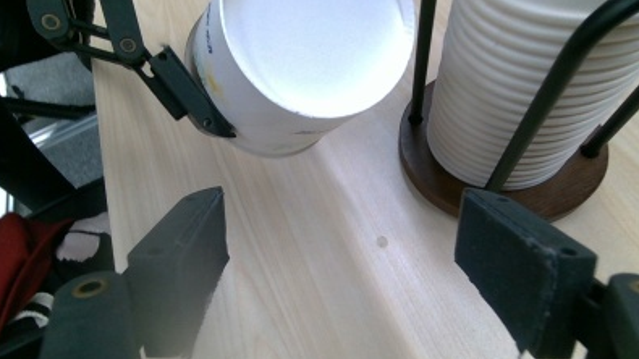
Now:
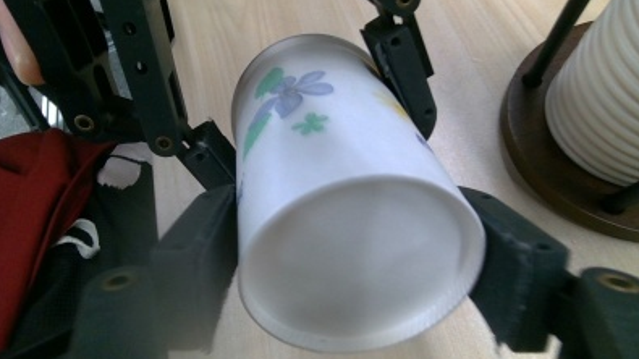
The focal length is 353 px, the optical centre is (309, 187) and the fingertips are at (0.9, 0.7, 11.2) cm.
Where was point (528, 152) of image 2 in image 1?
[420, 174]
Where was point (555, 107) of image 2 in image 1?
[433, 135]
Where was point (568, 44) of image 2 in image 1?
[428, 89]
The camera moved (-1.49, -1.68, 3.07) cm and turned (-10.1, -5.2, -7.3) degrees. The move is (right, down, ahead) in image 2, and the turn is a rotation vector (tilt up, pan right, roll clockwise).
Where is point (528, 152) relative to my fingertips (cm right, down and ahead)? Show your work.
Match in image 1: (420, 174)
Lens distortion: small
With the camera's turn undone = (420, 174) rotated by (10.1, 5.2, 7.3) degrees = (464, 126)
Parallax in x = 464 - 528 = -64 px
Pixels from centre = 464 - 309 = 155 px
Depth = (focal length * move right - pixels from centre * move ahead) / parallax = (353 * (-1.49) - 155 * 3.07) / (-64) = (-525.97 - 475.85) / (-64) = -1001.82 / (-64) = 15.7 cm
Right of the camera = (x - centre x) * depth / focal length = (528 - 309) * 15.7 / 353 = 9.7 cm
Down from the camera = (y - centre y) * depth / focal length = (152 - 187) * 15.7 / 353 = -1.6 cm
Offset = (right, down, depth) - fingertips = (9.7, -1.6, 15.7) - (0.9, 0.7, 11.2) = (8.8, -2.3, 4.5) cm
If I closed now, would that point be between the fingertips? no
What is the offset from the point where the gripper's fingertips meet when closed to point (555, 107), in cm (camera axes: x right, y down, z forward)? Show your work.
Match in image 1: (433, 135)
Lens distortion: small
With the camera's turn undone = (433, 135) rotated by (10.1, 5.2, 7.3) degrees = (486, 86)
Parallax in x = 486 - 555 = -69 px
Pixels from centre = 486 - 309 = 177 px
Depth = (focal length * move right - pixels from centre * move ahead) / parallax = (353 * (-1.49) - 177 * 3.07) / (-69) = (-525.97 - 543.39) / (-69) = -1069.36 / (-69) = 15.5 cm
Right of the camera = (x - centre x) * depth / focal length = (555 - 309) * 15.5 / 353 = 10.8 cm
Down from the camera = (y - centre y) * depth / focal length = (107 - 187) * 15.5 / 353 = -3.5 cm
Offset = (right, down, depth) - fingertips = (10.8, -3.5, 15.5) - (0.9, 0.7, 11.2) = (9.9, -4.2, 4.3) cm
If I closed now, would that point be between the fingertips? no
